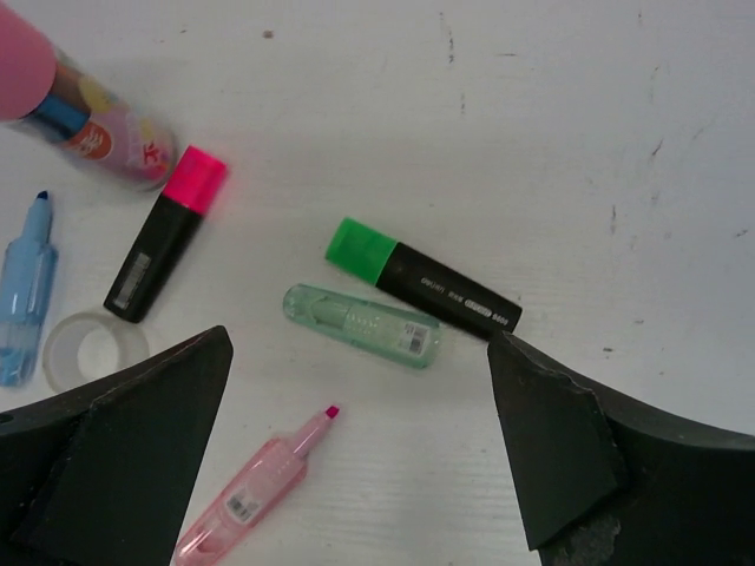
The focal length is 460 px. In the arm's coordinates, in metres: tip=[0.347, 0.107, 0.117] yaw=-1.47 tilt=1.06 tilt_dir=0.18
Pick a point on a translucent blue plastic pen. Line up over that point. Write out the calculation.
Translucent blue plastic pen: at (30, 264)
Spot straight below the gripper: (387, 351)
Offset right in the image ≈ -0.209 m
Offset up in the image ≈ 0.048 m
Image right, in the arm's axes = (cos(yaw), sin(yaw)) = (cos(-1.47), sin(-1.47)) = (0.101, -0.995)
Image up, in the arm's axes = (-sin(yaw), cos(yaw)) = (0.995, 0.101)
Move = offset right · image right + offset up · image up = -0.209 · (0.101, -0.995) + 0.048 · (0.995, 0.101) = (0.027, 0.213) m
Target = tip + move = (0.347, 0.107) + (0.027, 0.213) = (0.374, 0.320) m
Distance to move = √(0.027² + 0.213²) = 0.215 m
Lined up before the move (within 0.02 m)? 0.215 ≥ 0.02, so no
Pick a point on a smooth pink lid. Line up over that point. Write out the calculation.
Smooth pink lid: at (197, 177)
Spot straight below the gripper: (387, 351)
Offset right in the image ≈ -0.107 m
Offset up in the image ≈ 0.095 m
Image right, in the arm's axes = (cos(yaw), sin(yaw)) = (cos(-1.47), sin(-1.47)) = (0.101, -0.995)
Image up, in the arm's axes = (-sin(yaw), cos(yaw)) = (0.995, 0.101)
Move = offset right · image right + offset up · image up = -0.107 · (0.101, -0.995) + 0.095 · (0.995, 0.101) = (0.084, 0.116) m
Target = tip + move = (0.347, 0.107) + (0.084, 0.116) = (0.431, 0.223) m
Distance to move = √(0.084² + 0.116²) = 0.143 m
Lined up before the move (within 0.02 m)? 0.143 ≥ 0.02, so no
